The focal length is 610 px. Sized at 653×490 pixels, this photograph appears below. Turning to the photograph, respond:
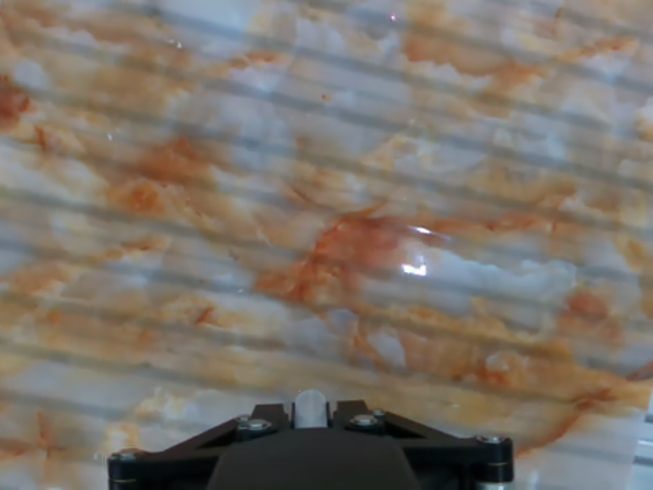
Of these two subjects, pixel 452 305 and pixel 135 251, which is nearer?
pixel 135 251

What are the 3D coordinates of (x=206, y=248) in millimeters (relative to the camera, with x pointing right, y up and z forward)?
(-99, -3, 505)

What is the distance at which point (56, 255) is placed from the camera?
0.493 metres

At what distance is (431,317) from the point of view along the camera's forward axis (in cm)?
53.2

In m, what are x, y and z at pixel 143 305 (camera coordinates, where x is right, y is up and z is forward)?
(-0.151, -0.050, 0.504)

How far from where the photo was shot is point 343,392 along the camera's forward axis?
52.8 centimetres

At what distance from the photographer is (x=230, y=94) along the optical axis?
1.630 feet

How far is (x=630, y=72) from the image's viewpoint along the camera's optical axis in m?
0.532

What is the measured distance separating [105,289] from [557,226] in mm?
386

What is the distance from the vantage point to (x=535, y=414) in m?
0.550

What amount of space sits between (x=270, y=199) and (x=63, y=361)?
0.215 meters

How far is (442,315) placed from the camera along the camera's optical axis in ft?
1.748

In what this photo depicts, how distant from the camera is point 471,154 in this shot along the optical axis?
52.3 centimetres

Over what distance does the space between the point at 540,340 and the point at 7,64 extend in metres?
0.495

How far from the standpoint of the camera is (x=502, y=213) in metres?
0.531

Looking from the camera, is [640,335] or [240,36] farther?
[640,335]

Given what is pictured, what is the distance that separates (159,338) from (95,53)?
232 millimetres

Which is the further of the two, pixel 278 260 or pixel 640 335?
pixel 640 335

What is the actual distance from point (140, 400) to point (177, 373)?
0.038m

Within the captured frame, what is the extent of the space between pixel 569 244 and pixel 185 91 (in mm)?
349

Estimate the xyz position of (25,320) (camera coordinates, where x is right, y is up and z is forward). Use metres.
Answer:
(-0.244, -0.061, 0.494)
